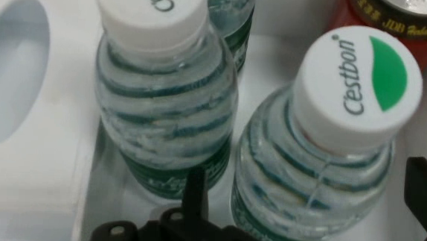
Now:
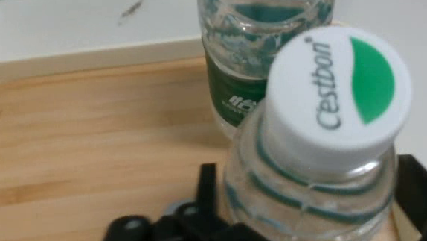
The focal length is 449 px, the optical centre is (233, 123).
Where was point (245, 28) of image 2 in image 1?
out of view
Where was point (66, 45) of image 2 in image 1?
out of view
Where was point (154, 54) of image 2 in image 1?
out of view
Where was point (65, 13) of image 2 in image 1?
out of view
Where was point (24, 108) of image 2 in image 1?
out of view
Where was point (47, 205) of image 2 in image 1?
out of view
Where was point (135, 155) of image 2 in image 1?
out of view
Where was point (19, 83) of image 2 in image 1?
out of view
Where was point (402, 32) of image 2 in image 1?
out of view
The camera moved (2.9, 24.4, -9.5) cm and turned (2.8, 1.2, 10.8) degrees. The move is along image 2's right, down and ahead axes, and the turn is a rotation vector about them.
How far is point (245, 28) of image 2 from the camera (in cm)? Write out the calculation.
Same point in image 1: out of view, so can't triangulate
Estimated depth ≈ 18.3 cm
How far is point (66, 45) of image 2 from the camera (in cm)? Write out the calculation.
Same point in image 1: out of view, so can't triangulate
Estimated depth ≈ 33.3 cm
